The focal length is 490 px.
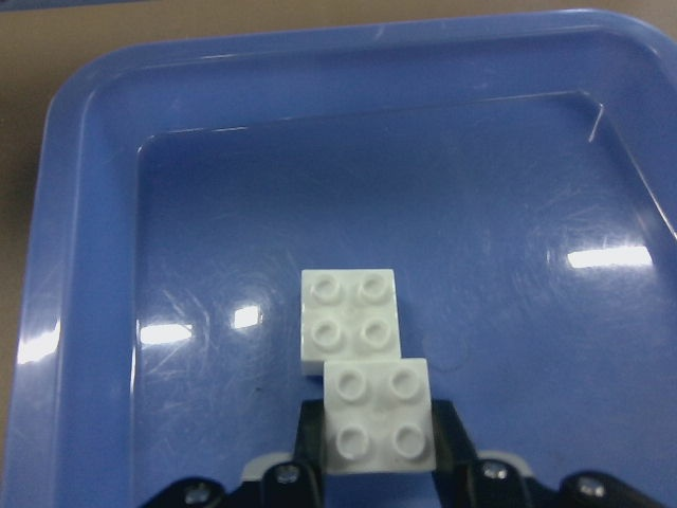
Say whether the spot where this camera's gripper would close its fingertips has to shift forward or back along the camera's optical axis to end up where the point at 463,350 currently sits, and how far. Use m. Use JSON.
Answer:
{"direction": "forward", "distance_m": 0.019}

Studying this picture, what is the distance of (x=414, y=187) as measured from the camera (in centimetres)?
21.2

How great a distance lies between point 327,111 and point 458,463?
0.16m

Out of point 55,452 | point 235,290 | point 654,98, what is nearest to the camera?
point 55,452

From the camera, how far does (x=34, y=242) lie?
0.16 meters

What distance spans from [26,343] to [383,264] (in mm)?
122

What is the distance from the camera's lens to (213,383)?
0.559ft

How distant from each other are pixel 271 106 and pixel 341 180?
0.05 m

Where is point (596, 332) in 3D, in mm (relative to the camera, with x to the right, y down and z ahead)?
(96, 29, 184)

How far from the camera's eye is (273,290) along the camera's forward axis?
7.39 inches

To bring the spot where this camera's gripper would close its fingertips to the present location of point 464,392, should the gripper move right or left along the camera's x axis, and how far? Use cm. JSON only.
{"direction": "right", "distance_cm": 3.2}

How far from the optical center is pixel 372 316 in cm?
16.3

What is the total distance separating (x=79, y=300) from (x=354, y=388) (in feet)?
0.30

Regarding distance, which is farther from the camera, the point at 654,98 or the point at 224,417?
the point at 654,98

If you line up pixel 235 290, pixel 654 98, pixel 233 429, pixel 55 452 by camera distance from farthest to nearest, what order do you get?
pixel 654 98
pixel 235 290
pixel 233 429
pixel 55 452

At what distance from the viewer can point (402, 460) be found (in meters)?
0.14

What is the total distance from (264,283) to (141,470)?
7.5cm

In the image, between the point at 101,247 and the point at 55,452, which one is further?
the point at 101,247

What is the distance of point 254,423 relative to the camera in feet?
0.54

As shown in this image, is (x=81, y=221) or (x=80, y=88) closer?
(x=81, y=221)

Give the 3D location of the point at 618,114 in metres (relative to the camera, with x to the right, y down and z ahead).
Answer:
(0.129, -0.065, 0.228)

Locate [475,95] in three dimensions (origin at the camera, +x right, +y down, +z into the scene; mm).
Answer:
(64, -76, 235)

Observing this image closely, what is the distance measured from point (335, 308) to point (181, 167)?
3.93 inches

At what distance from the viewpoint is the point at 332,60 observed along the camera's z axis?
0.689 ft

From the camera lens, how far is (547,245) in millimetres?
201

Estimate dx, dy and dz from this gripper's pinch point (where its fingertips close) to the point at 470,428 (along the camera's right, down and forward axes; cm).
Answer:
(3.2, 0.1, 0.6)

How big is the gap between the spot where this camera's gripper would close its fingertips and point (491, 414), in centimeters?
4.1
